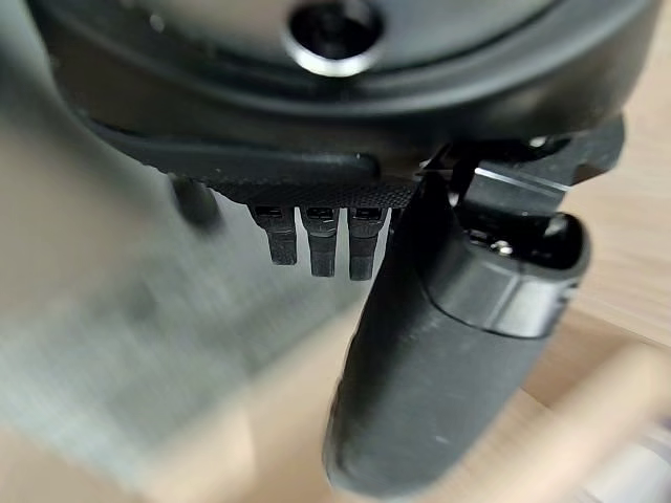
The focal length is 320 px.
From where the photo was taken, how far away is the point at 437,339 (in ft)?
0.20

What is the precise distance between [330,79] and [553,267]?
0.154 feet

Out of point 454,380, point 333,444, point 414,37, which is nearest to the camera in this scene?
point 414,37

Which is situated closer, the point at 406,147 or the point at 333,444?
the point at 406,147

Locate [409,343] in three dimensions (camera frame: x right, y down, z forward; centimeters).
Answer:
(1.2, 1.6, 6.4)

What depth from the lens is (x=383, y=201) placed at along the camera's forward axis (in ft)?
0.29

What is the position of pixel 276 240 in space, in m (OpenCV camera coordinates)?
(-0.036, -0.012, 0.153)

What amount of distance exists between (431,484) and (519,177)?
0.08 m

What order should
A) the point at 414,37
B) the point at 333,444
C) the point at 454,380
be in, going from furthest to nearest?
the point at 333,444 → the point at 454,380 → the point at 414,37

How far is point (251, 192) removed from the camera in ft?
0.29

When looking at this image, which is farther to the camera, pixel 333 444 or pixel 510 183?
pixel 333 444

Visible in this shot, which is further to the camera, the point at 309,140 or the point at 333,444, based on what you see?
the point at 333,444

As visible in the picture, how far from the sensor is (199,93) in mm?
45

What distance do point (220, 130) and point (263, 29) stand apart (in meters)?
0.02

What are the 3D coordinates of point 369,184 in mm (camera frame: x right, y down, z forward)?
(4, -18, 71)

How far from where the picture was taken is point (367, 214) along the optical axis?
0.12 metres

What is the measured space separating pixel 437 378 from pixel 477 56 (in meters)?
0.06

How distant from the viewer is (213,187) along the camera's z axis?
83mm

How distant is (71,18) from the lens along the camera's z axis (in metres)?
0.04

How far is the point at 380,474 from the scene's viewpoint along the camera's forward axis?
88mm

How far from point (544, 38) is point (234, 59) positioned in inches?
1.55

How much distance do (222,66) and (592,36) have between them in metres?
0.05

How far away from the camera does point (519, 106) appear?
0.145 ft
